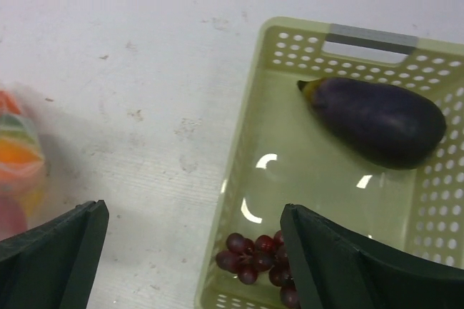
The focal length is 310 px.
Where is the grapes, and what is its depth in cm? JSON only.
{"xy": [258, 256], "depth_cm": 30.7}
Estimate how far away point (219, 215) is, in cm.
27.7
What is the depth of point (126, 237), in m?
0.37
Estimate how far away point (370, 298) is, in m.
0.07
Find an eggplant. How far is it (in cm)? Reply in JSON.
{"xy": [372, 121], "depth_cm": 29.3}
